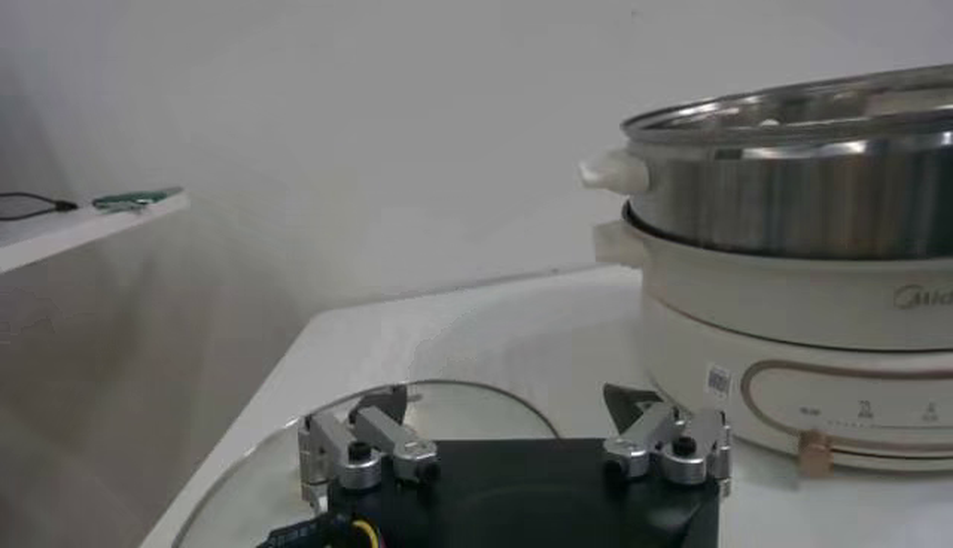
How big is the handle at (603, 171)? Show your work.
Real span ~ 4.9 cm
Edge pixels: (579, 171), (648, 171)
Apparent span = 648 - 579 = 69 px
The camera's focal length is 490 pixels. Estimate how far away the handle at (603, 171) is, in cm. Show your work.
Distance = focal length * real span / apparent span = 490 * 4.9 / 69 = 34.8 cm
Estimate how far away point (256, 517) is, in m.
0.35
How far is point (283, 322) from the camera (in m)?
0.75
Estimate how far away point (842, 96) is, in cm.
42.5
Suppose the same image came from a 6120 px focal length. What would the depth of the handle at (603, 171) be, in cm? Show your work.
Distance = focal length * real span / apparent span = 6120 * 4.9 / 69 = 434.6 cm
